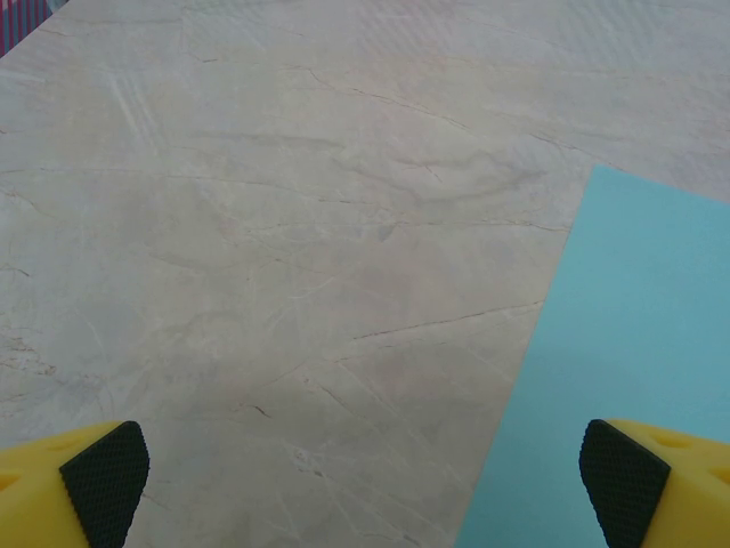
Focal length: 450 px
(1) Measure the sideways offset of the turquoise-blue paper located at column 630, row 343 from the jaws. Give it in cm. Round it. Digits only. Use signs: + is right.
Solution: 10
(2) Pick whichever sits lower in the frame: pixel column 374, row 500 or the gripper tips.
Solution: pixel column 374, row 500
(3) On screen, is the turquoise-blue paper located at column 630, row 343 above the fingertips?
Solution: yes
